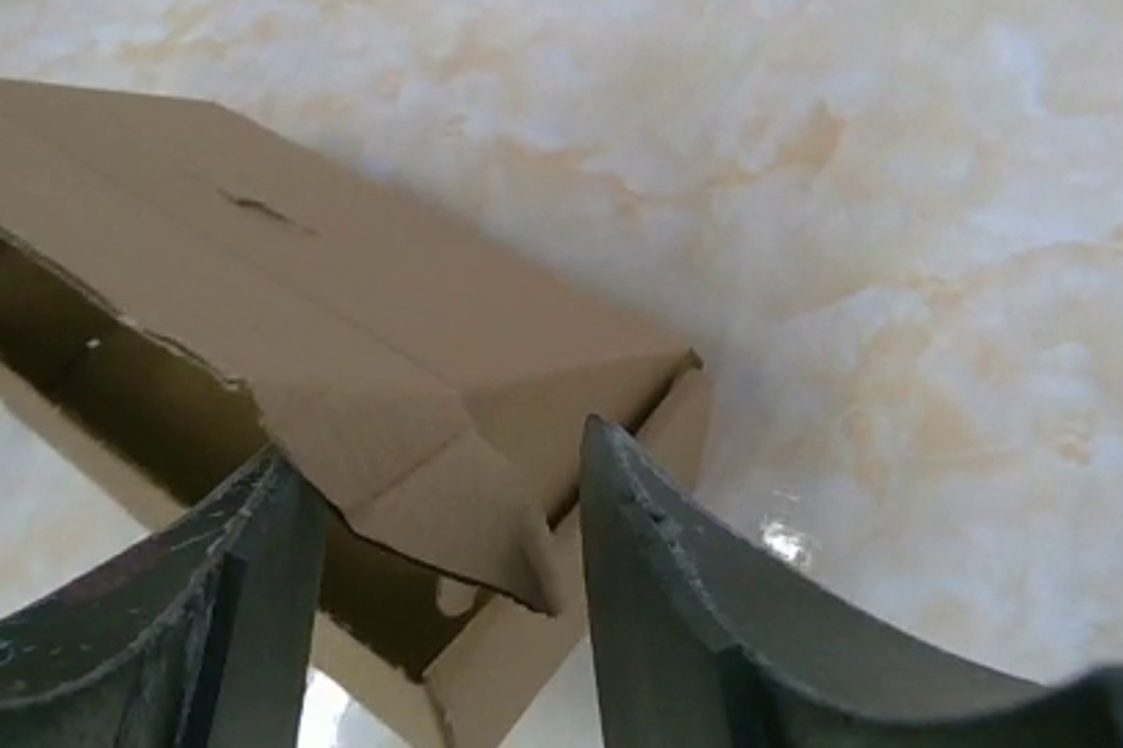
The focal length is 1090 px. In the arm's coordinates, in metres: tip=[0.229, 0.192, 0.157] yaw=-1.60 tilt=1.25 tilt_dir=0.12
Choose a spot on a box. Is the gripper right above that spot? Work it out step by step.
Box: pixel (200, 296)
Going straight down, the gripper lands at: (462, 450)
Gap right in the picture ≈ -0.034 m
Gap up in the picture ≈ 0.022 m
Picture right, in the arm's axes = (cos(yaw), sin(yaw)) = (cos(-1.60), sin(-1.60)) = (-0.029, -1.000)
Picture up, in the arm's axes = (-sin(yaw), cos(yaw)) = (1.000, -0.029)
Move = gap right × picture right + gap up × picture up = -0.034 × (-0.029, -1.000) + 0.022 × (1.000, -0.029) = (0.023, 0.033) m
New position = tip + move = (0.229, 0.192) + (0.023, 0.033) = (0.252, 0.225) m
Length of the move = √(0.023² + 0.033²) = 0.040 m
Lined up (within 0.02 m)? 0.040 ≥ 0.02, so no
